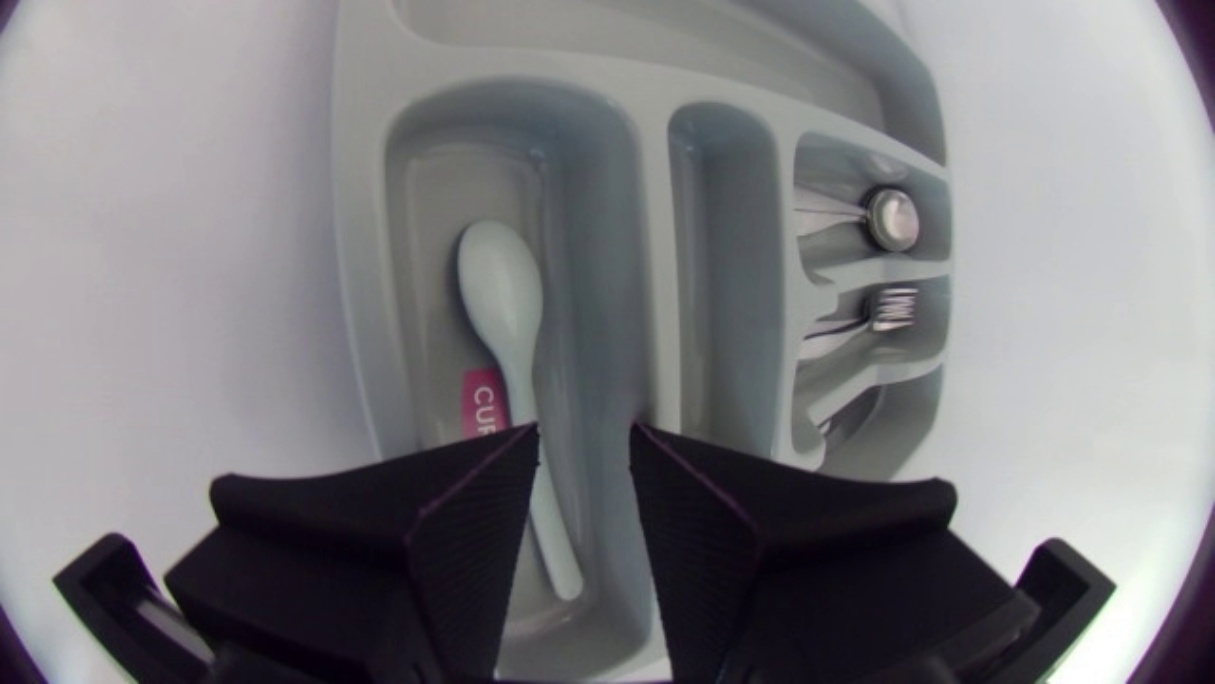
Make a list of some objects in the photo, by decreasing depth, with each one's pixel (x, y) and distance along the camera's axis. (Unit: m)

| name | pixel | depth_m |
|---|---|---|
| metal fork | [889, 310] | 0.251 |
| metal spoon | [891, 217] | 0.234 |
| metal spoon | [500, 280] | 0.117 |
| gray cutlery tray | [648, 158] | 0.097 |

